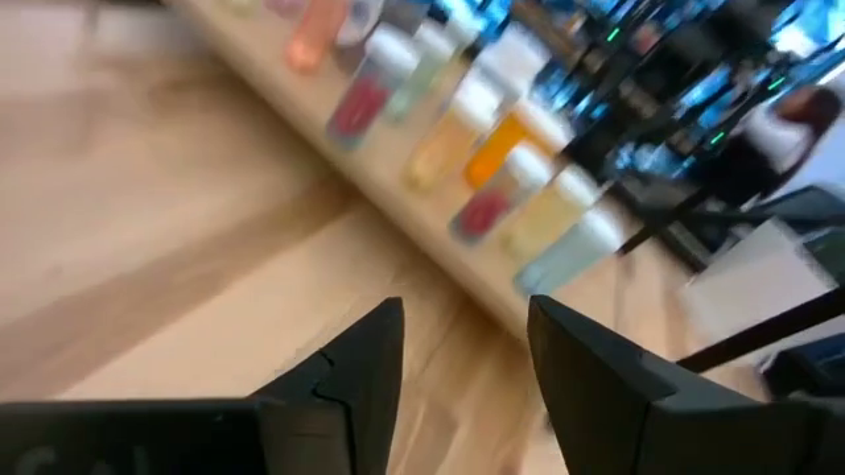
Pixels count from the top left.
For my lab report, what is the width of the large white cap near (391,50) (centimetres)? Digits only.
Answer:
2.7
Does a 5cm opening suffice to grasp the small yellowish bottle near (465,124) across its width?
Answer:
Yep.
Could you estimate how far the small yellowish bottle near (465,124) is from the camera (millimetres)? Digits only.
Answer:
235
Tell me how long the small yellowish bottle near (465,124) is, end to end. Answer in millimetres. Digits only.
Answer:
79
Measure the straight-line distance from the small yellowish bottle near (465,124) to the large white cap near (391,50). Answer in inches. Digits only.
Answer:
2.1
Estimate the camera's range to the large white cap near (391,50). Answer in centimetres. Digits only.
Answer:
21.9
